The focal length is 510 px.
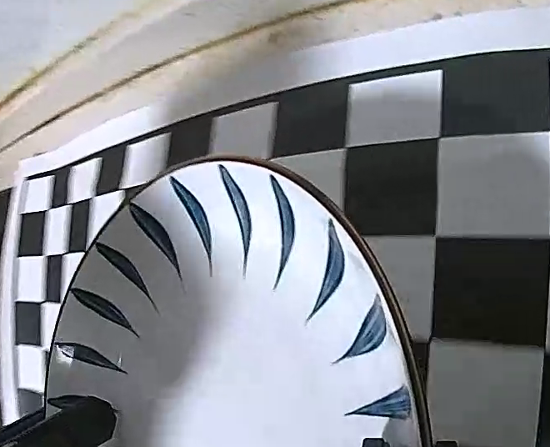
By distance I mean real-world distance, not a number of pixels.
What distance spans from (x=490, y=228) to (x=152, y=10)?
0.220 metres

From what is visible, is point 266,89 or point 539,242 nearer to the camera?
point 539,242

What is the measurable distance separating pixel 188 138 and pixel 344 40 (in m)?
0.110

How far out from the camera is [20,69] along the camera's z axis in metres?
0.373

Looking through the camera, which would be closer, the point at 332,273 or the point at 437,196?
the point at 332,273

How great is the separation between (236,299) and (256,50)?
6.10 inches

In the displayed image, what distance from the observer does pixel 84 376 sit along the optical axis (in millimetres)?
211

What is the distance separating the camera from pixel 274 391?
0.160 m

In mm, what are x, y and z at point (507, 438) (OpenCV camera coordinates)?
(80, 75, 155)

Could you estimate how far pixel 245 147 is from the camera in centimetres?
26.3

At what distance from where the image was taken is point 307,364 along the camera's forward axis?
0.494 feet

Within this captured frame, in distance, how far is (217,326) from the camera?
179mm

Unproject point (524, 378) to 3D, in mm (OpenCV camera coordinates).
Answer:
(85, 52, 155)

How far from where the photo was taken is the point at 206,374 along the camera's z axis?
183mm

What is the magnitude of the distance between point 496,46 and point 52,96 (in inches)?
13.86

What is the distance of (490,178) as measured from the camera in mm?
175

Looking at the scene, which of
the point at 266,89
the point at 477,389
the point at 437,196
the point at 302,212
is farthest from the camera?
the point at 266,89

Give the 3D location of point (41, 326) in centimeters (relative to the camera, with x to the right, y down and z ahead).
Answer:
(-21.0, 7.8, 41.6)

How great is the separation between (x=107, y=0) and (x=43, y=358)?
294 millimetres

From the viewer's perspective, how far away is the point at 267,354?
0.534ft

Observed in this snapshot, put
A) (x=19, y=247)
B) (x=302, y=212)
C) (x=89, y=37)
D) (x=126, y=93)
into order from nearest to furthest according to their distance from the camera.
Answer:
(x=302, y=212)
(x=89, y=37)
(x=126, y=93)
(x=19, y=247)

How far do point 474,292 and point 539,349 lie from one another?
3.2 cm

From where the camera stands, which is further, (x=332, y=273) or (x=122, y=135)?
(x=122, y=135)
